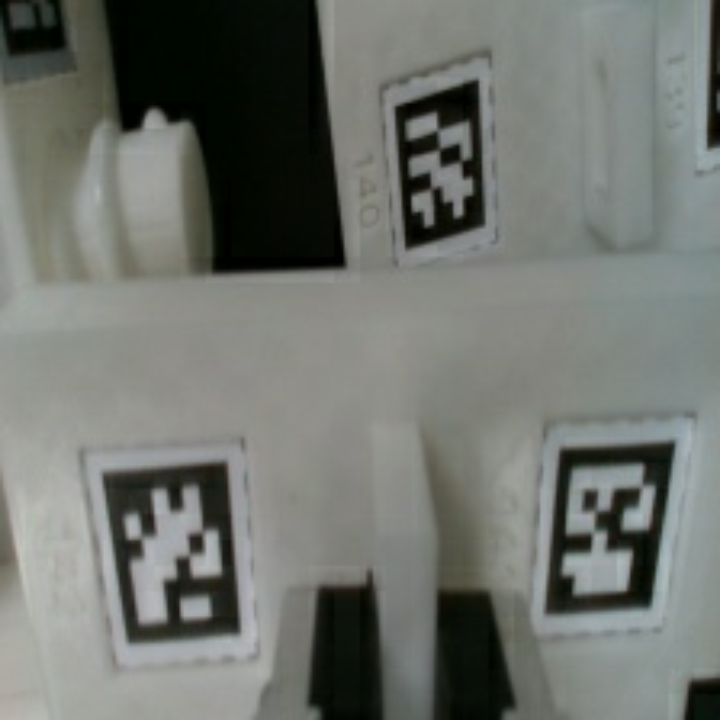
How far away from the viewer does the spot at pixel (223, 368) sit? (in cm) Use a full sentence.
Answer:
The distance from the camera to the spot at pixel (223, 368) is 7.2 cm.
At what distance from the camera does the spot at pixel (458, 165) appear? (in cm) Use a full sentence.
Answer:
The spot at pixel (458, 165) lies at roughly 12.0 cm from the camera.
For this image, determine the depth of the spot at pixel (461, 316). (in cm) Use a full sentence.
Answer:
The spot at pixel (461, 316) is at a depth of 7.1 cm.
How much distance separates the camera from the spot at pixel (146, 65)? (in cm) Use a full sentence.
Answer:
Measured from the camera, the spot at pixel (146, 65) is 12.5 cm away.
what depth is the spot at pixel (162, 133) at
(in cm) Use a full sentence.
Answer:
The distance from the camera to the spot at pixel (162, 133) comes out to 9.9 cm.
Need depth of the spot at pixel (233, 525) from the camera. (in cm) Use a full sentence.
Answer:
The z-distance from the camera to the spot at pixel (233, 525) is 7.7 cm.
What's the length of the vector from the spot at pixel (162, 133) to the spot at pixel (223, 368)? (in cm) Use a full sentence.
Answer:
The Euclidean distance from the spot at pixel (162, 133) to the spot at pixel (223, 368) measures 4.2 cm.
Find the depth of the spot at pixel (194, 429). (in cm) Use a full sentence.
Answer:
The depth of the spot at pixel (194, 429) is 7.4 cm.
